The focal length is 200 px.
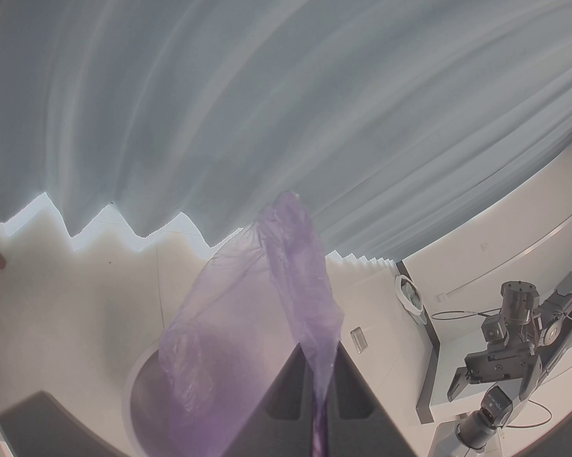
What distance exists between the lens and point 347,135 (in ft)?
1.501

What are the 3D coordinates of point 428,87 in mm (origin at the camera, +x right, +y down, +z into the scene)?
(327, -348, 347)

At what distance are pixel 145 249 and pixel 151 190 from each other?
0.217 meters

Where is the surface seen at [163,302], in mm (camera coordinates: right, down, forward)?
(-293, 169, 424)

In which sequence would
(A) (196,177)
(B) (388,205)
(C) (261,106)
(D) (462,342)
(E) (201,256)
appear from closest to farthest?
(C) (261,106)
(A) (196,177)
(E) (201,256)
(B) (388,205)
(D) (462,342)

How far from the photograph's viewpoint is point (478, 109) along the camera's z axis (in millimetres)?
357

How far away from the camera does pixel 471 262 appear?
4.574 feet

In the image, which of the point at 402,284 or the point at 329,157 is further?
the point at 402,284

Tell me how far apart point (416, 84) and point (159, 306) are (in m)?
0.789

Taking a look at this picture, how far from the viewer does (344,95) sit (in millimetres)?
299

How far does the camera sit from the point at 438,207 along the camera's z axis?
0.909m

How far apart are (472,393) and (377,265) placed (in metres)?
1.140

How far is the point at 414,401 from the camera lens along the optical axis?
798 millimetres

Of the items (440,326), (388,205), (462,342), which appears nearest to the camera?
(388,205)

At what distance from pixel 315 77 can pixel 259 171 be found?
8.27 inches

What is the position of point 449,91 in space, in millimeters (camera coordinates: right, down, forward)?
(381, -345, 331)

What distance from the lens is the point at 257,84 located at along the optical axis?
0.908ft

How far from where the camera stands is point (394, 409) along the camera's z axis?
67.8 centimetres

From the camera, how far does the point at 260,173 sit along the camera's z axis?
0.406 m

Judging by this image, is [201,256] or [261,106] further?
[201,256]

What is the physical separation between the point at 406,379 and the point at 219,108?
1491mm

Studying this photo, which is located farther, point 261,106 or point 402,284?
point 402,284

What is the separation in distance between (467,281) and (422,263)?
0.488 metres
